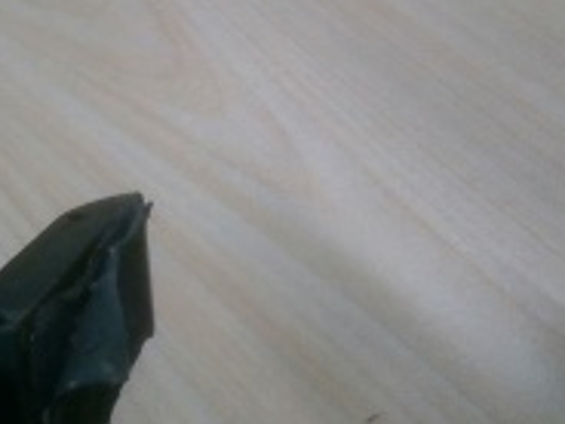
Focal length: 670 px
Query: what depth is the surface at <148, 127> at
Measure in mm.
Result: 156 millimetres
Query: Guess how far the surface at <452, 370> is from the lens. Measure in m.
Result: 0.123 metres
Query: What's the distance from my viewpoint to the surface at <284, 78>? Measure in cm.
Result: 15.4 centimetres
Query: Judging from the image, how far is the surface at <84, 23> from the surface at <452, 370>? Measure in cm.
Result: 12.2 centimetres
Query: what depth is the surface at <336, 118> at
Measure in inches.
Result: 5.8 inches
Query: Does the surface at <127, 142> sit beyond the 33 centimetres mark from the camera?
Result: nope
